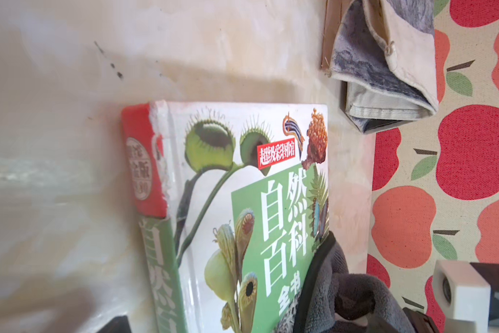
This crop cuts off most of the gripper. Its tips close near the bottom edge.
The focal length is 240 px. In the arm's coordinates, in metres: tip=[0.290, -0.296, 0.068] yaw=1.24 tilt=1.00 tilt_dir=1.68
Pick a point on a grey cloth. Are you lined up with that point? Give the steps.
Grey cloth: at (353, 295)
Where the gripper would land if lowered straight down: (199, 302)
Gap right in the image ≈ 0.140 m
Gap up in the image ≈ -0.047 m, after correcting for the viewing angle (in raw pixels, the point is above the landing spot)
Image right, in the arm's axes = (cos(yaw), sin(yaw)) = (cos(1.24), sin(1.24)) = (0.325, 0.946)
Image up, in the arm's axes = (-sin(yaw), cos(yaw)) = (-0.946, 0.325)
Move = gap right × image right + gap up × image up = 0.140 × (0.325, 0.946) + (-0.047) × (-0.946, 0.325) = (0.090, 0.117) m
Goal = tip + move = (0.290, -0.296) + (0.090, 0.117) = (0.380, -0.179) m
Length of the move = √(0.090² + 0.117²) = 0.148 m
Lined up (within 0.02 m)? 0.148 ≥ 0.02, so no
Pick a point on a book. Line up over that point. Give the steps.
Book: at (229, 165)
Where the gripper would land if lowered straight down: (199, 302)
Gap right in the image ≈ 0.019 m
Gap up in the image ≈ 0.057 m
Image right, in the arm's axes = (cos(yaw), sin(yaw)) = (cos(1.24), sin(1.24)) = (0.325, 0.946)
Image up, in the arm's axes = (-sin(yaw), cos(yaw)) = (-0.946, 0.325)
Move = gap right × image right + gap up × image up = 0.019 × (0.325, 0.946) + 0.057 × (-0.946, 0.325) = (-0.048, 0.036) m
Goal = tip + move = (0.290, -0.296) + (-0.048, 0.036) = (0.242, -0.260) m
Length of the move = √((-0.048)² + 0.036²) = 0.060 m
Lined up to begin with (within 0.02 m)? 0.060 ≥ 0.02, so no
